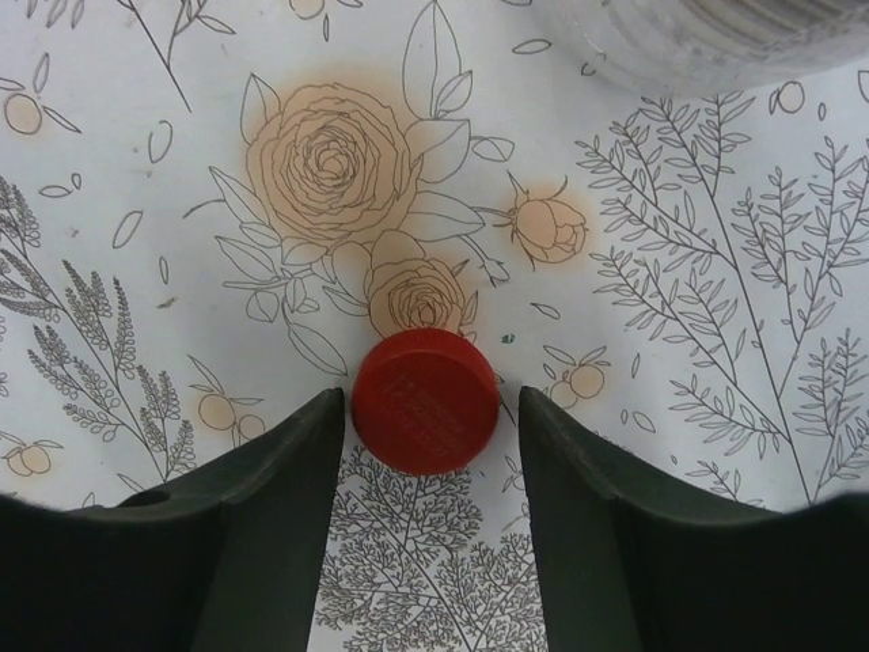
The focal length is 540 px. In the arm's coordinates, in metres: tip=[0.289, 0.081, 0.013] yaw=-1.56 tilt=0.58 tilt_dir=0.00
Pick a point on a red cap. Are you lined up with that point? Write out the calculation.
Red cap: pixel (427, 400)
Spot straight below the gripper: (430, 400)
Gap right in the picture ≈ -0.001 m
Gap up in the picture ≈ 0.006 m
Picture right, in the arm's axes = (cos(yaw), sin(yaw)) = (cos(-1.56), sin(-1.56)) = (0.011, -1.000)
Picture up, in the arm's axes = (-sin(yaw), cos(yaw)) = (1.000, 0.011)
Move = gap right × picture right + gap up × picture up = -0.001 × (0.011, -1.000) + 0.006 × (1.000, 0.011) = (0.006, 0.001) m
Goal = tip + move = (0.289, 0.081) + (0.006, 0.001) = (0.295, 0.082) m
Distance to move = √(0.006² + 0.001²) = 0.006 m
Lined up (within 0.02 m)? 0.006 < 0.02, so yes
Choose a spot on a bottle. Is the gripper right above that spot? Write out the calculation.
Bottle: pixel (653, 46)
Spot straight below the gripper: (430, 400)
Gap right in the picture ≈ 0.052 m
Gap up in the picture ≈ 0.089 m
Picture right, in the arm's axes = (cos(yaw), sin(yaw)) = (cos(-1.56), sin(-1.56)) = (0.011, -1.000)
Picture up, in the arm's axes = (-sin(yaw), cos(yaw)) = (1.000, 0.011)
Move = gap right × picture right + gap up × picture up = 0.052 × (0.011, -1.000) + 0.089 × (1.000, 0.011) = (0.090, -0.051) m
Goal = tip + move = (0.289, 0.081) + (0.090, -0.051) = (0.379, 0.030) m
Distance to move = √(0.090² + (-0.051)²) = 0.103 m
Lined up (within 0.02 m)? 0.103 ≥ 0.02, so no
